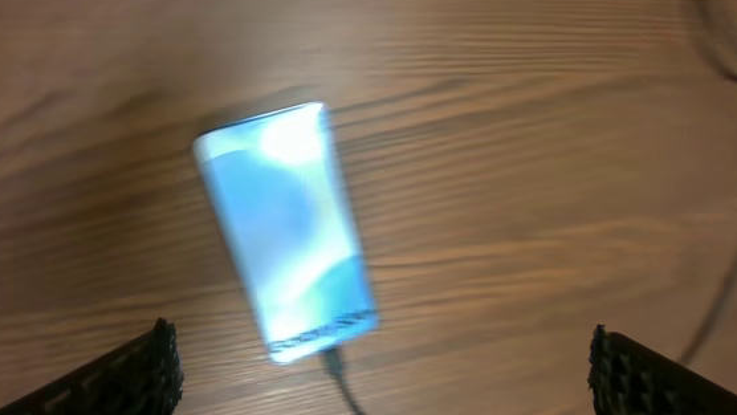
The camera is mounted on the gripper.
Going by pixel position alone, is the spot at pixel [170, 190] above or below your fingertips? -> above
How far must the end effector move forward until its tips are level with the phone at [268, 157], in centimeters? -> 16.9
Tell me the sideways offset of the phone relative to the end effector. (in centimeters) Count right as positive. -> -6.9
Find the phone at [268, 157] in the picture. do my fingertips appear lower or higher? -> lower
